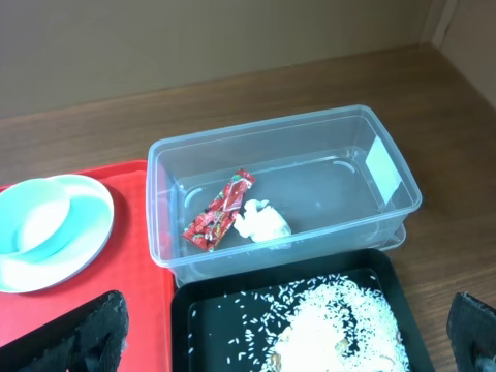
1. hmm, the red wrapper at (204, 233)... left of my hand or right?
Left.
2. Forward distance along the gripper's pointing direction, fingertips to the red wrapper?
Approximately 12.4 inches.
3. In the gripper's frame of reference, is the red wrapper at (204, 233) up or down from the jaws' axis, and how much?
7.0 inches down.
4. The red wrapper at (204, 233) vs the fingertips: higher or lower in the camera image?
Higher.
